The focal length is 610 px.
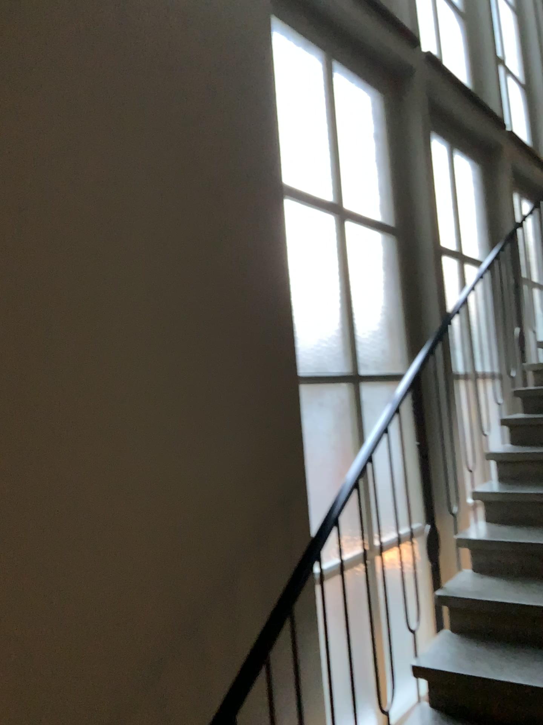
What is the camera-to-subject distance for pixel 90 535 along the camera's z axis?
154 cm

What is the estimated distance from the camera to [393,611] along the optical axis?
125 inches

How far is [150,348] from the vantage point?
5.78ft

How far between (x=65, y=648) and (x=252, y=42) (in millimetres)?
2144

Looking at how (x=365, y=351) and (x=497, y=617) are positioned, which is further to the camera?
(x=365, y=351)

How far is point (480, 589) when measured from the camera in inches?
98.2

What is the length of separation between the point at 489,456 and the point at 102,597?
2.42m

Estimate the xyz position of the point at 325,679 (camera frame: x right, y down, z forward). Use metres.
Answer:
(0.16, 0.95, 1.79)

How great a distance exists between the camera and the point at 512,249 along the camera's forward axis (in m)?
4.27

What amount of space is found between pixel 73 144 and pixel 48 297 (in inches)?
17.1

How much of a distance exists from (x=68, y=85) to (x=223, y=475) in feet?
4.01

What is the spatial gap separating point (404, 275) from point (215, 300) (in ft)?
6.53

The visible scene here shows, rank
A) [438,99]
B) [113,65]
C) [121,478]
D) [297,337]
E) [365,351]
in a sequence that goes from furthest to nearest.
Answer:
1. [438,99]
2. [365,351]
3. [297,337]
4. [113,65]
5. [121,478]

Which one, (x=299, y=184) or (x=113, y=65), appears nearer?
(x=113, y=65)

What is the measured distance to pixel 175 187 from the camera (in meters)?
1.91

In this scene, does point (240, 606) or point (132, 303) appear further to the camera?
point (240, 606)

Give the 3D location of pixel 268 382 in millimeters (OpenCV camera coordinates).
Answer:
(-6, 100, 2197)

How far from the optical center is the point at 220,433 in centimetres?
197

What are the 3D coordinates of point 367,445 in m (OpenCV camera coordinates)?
(0.36, 0.33, 2.24)

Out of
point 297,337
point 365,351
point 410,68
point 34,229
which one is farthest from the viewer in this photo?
point 410,68

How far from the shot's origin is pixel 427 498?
3480 millimetres

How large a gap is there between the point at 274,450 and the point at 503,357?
7.73 ft

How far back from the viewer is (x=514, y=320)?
410 cm
